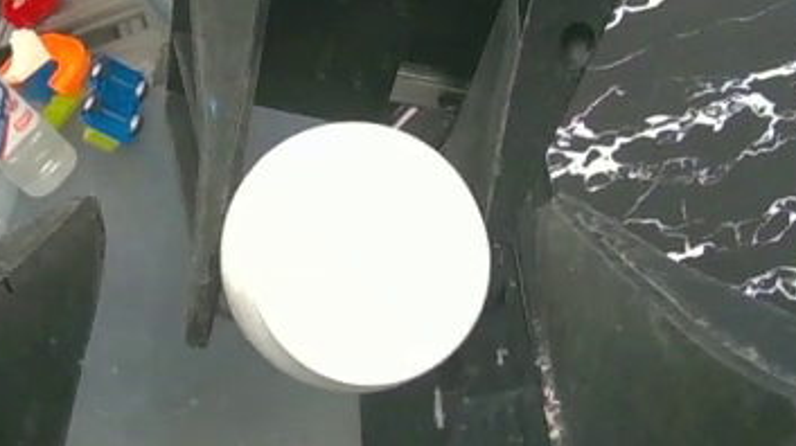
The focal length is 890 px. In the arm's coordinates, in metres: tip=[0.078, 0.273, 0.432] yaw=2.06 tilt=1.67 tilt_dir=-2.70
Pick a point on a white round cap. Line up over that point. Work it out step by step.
White round cap: pixel (357, 244)
Going straight down, the gripper lands at: (317, 214)
Error right in the image ≈ 0.007 m
Error up in the image ≈ -0.007 m
Image right, in the arm's axes = (cos(yaw), sin(yaw)) = (cos(2.06), sin(2.06)) = (-0.470, 0.883)
Image up, in the arm's axes = (-sin(yaw), cos(yaw)) = (-0.883, -0.470)
Move = error right · image right + error up · image up = 0.007 · (-0.470, 0.883) + (-0.007) · (-0.883, -0.470) = (0.003, 0.009) m
New position = tip + move = (0.078, 0.273) + (0.003, 0.009) = (0.081, 0.282) m
Distance to move = √(0.003² + 0.009²) = 0.009 m
Lined up before the move (within 0.02 m)? 0.009 < 0.02, so yes
